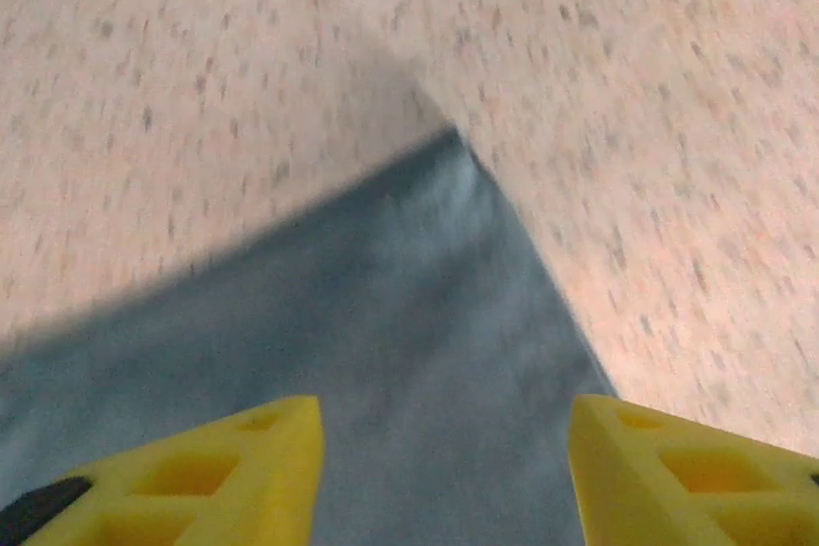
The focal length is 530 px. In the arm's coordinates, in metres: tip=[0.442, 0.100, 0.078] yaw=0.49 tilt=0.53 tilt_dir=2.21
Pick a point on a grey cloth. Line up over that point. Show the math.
Grey cloth: pixel (402, 302)
Where the gripper would land: (462, 358)
Offset right in the picture: about -0.017 m
Offset up in the picture: about 0.017 m
Picture right, in the arm's axes = (cos(yaw), sin(yaw)) = (cos(0.49), sin(0.49)) = (0.882, 0.471)
Picture up, in the arm's axes = (-sin(yaw), cos(yaw)) = (-0.471, 0.882)
Move = offset right * picture right + offset up * picture up = -0.017 * (0.882, 0.471) + 0.017 * (-0.471, 0.882) = (-0.023, 0.007) m
Goal = tip + move = (0.442, 0.100) + (-0.023, 0.007) = (0.419, 0.107) m
Length of the move = sqrt((-0.023)^2 + 0.007^2) = 0.024 m
Lined up already (within 0.02 m)? 0.024 >= 0.02, so no
